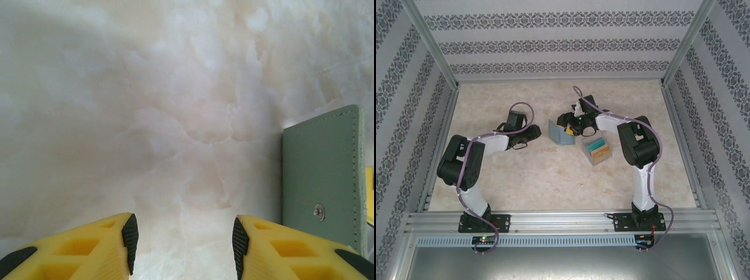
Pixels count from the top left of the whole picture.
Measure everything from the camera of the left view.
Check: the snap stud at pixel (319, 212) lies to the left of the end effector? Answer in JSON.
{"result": false}
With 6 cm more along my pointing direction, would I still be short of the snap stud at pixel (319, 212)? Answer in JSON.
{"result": false}
